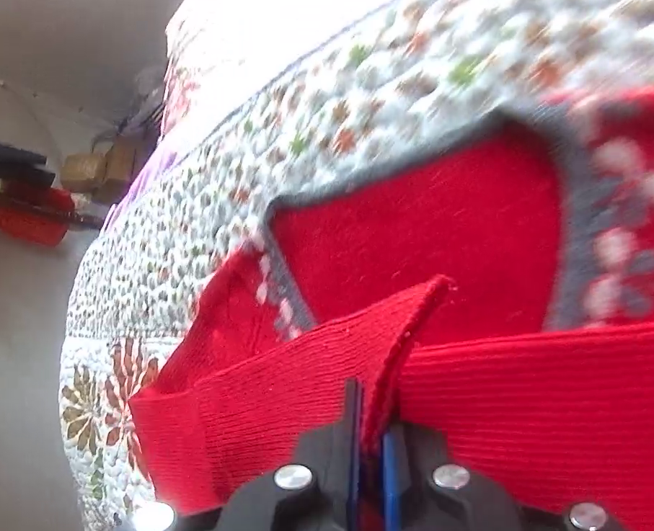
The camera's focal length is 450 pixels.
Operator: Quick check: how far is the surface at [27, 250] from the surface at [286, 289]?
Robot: 93.1 in
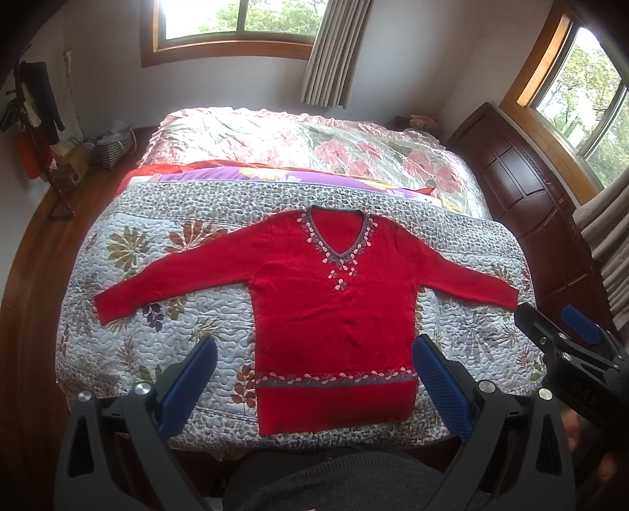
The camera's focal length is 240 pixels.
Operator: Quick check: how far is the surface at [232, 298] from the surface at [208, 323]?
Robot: 3.3 in
